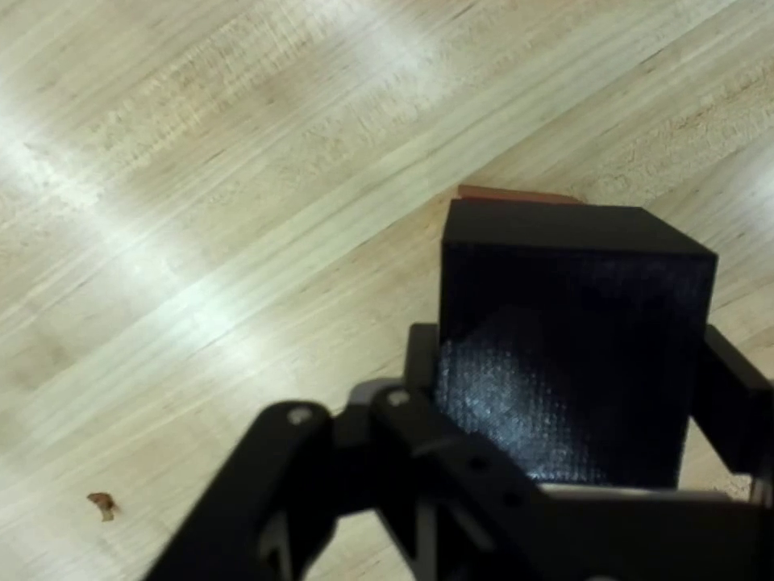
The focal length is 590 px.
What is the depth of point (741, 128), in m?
0.249
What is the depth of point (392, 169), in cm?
25.8
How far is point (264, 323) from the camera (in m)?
0.278
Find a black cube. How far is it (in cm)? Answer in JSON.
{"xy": [575, 346], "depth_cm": 14.5}
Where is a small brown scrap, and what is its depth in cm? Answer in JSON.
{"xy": [102, 507], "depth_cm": 30.6}
